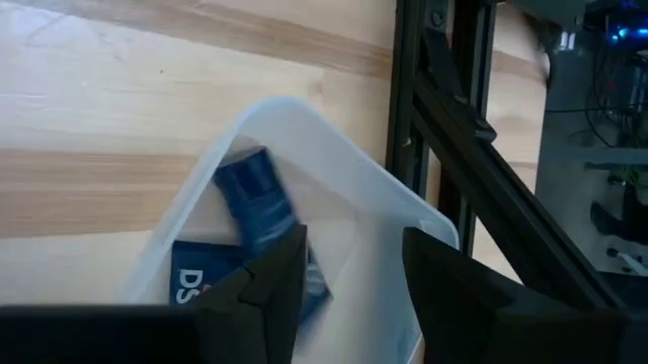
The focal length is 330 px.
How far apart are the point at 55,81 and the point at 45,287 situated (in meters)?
0.09

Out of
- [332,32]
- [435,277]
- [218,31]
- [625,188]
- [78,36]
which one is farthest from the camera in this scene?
[625,188]

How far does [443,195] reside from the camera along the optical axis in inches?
9.57

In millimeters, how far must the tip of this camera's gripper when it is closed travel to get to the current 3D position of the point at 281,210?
61

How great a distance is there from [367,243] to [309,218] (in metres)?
0.05

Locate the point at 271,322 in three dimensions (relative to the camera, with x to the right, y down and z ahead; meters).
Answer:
(-0.010, 0.027, 0.065)

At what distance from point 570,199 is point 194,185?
2264 millimetres

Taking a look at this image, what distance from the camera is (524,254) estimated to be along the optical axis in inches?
5.68

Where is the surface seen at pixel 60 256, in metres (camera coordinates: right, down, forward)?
(-0.114, 0.031, 0.140)

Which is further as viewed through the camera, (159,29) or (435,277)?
(159,29)

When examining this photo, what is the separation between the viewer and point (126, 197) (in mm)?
150

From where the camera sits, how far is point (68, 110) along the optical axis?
135mm

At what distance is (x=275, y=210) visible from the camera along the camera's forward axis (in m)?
0.16

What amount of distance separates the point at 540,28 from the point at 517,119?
0.268 ft

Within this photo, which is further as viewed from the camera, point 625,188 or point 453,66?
point 625,188

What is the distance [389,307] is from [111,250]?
0.490 ft

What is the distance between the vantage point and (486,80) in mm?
230

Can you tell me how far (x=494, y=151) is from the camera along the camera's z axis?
0.551 feet

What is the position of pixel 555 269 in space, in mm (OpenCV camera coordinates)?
(95, 35, 135)

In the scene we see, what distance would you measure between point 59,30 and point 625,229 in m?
2.90

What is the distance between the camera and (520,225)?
147 millimetres

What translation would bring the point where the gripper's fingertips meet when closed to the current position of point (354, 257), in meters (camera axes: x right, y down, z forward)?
(0.009, 0.030, 0.107)

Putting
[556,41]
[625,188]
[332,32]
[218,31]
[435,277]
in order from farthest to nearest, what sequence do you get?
1. [625,188]
2. [556,41]
3. [332,32]
4. [218,31]
5. [435,277]

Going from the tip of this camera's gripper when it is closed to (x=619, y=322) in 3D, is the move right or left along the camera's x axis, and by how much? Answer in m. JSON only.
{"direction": "right", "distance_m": 0.022}

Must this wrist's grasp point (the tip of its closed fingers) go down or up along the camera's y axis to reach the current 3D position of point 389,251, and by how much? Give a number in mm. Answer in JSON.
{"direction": "down", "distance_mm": 24}

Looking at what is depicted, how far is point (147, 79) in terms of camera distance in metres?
0.15

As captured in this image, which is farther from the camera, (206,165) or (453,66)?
(453,66)
